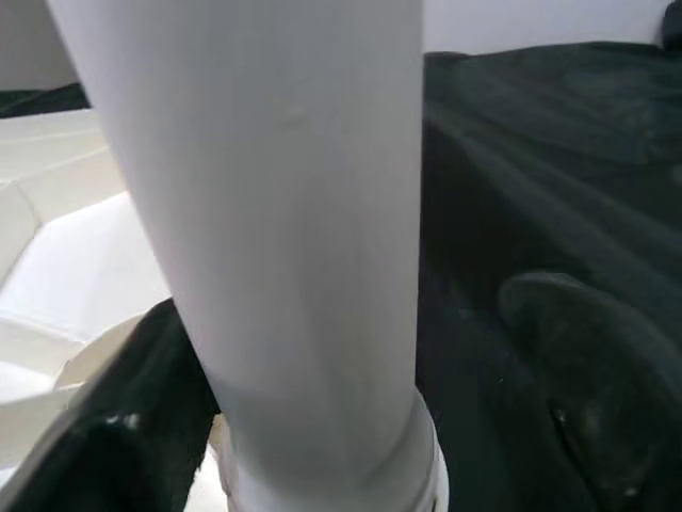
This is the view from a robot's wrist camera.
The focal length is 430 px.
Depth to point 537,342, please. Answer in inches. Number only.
3.1
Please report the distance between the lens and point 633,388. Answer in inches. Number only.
2.4
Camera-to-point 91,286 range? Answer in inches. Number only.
9.9
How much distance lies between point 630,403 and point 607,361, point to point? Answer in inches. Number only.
0.3
